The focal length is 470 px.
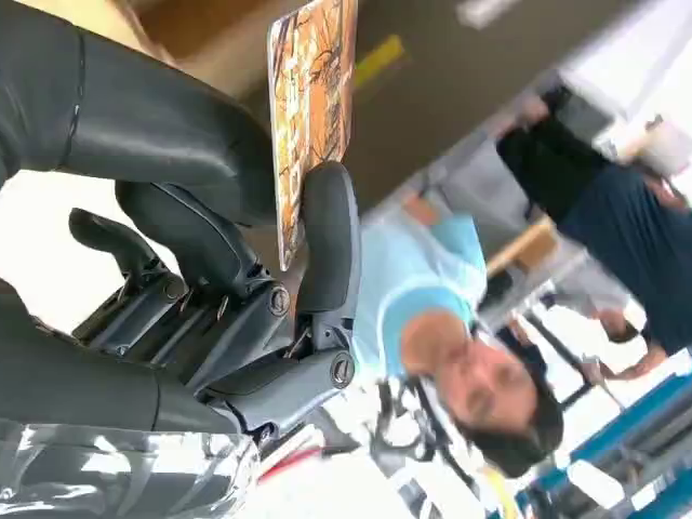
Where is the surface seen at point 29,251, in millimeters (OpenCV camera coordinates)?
(-326, -8, 453)

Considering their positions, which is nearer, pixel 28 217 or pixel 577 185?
pixel 28 217

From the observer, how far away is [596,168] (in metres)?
1.954

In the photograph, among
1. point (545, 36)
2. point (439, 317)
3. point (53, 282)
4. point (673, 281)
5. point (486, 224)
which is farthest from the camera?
point (486, 224)

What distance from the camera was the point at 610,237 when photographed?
1925 mm

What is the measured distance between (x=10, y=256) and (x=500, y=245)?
2.624 m

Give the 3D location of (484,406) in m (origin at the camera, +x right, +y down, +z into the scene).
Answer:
(0.230, 0.245, 0.800)

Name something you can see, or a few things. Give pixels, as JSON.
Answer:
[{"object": "card", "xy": [313, 103]}]

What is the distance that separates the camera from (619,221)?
1.902 meters

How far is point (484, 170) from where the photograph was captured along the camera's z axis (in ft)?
8.805

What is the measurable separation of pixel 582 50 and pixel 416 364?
678 mm

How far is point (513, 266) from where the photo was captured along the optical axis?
297.3cm

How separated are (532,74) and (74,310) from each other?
576 mm

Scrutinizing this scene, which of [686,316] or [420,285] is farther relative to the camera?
[686,316]

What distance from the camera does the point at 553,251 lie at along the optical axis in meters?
2.893

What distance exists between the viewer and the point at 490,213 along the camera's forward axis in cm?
274.9

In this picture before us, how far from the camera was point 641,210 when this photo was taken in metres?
1.886

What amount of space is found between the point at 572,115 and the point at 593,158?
33.6 cm
